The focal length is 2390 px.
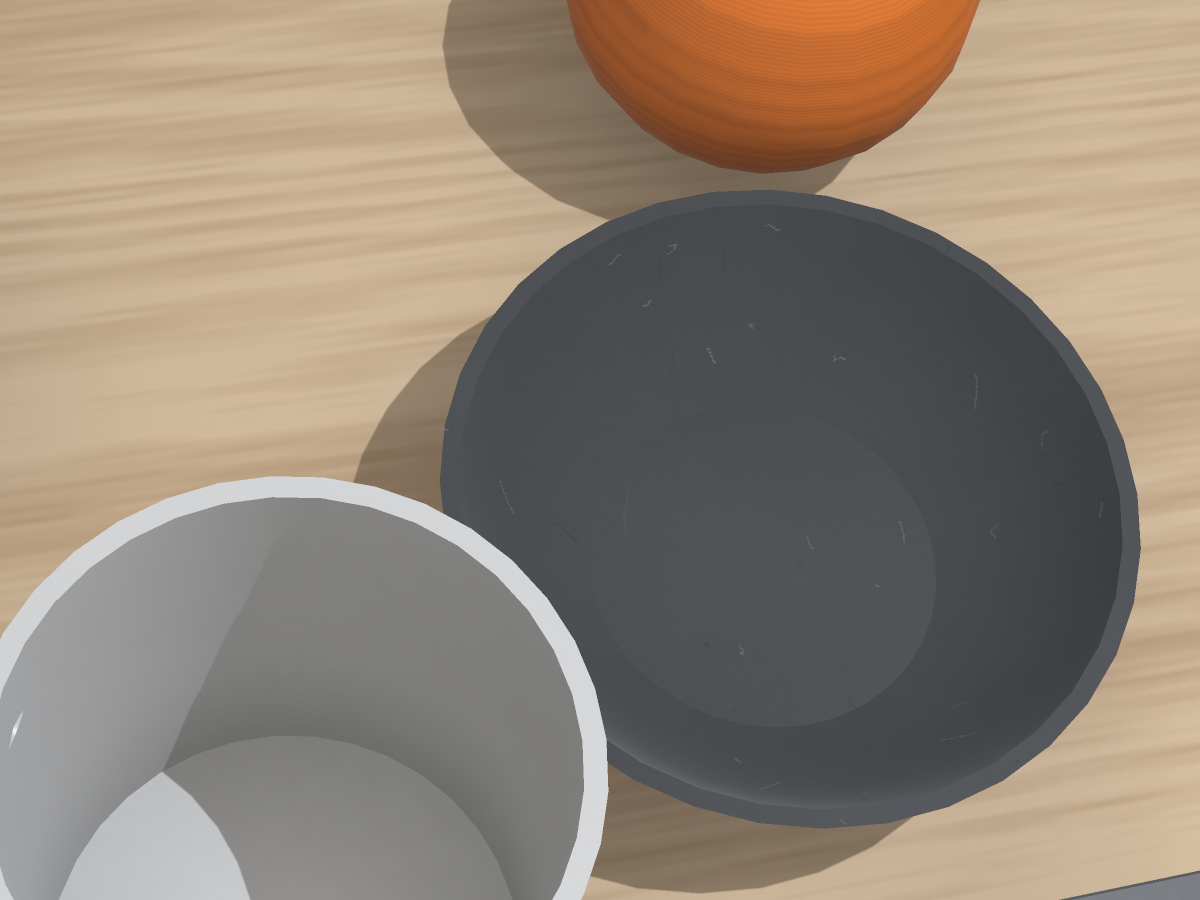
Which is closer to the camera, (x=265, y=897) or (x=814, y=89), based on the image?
(x=265, y=897)

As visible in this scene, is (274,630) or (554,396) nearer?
(274,630)

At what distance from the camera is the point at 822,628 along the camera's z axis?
402 millimetres

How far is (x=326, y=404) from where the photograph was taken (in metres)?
0.41

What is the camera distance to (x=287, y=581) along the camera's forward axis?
0.33 metres

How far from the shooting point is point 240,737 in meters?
0.38

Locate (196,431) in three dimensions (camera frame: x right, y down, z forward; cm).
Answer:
(-6.9, -0.3, 41.0)

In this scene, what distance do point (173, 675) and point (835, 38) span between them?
0.496 feet

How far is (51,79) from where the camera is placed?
17.29 inches

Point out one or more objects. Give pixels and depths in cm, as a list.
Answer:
- bowl (802, 503): 41.3 cm

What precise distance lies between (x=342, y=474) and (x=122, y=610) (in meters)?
0.10

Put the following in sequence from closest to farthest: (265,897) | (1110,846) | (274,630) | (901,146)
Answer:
(274,630)
(265,897)
(1110,846)
(901,146)

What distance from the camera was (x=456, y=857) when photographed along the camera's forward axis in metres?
0.38

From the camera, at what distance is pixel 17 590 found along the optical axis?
39.2 centimetres

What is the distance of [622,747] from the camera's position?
36.3 centimetres

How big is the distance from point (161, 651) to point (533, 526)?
0.08 meters

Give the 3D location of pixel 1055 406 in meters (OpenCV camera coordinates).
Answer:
(0.076, -0.007, 0.402)

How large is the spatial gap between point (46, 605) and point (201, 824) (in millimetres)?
88
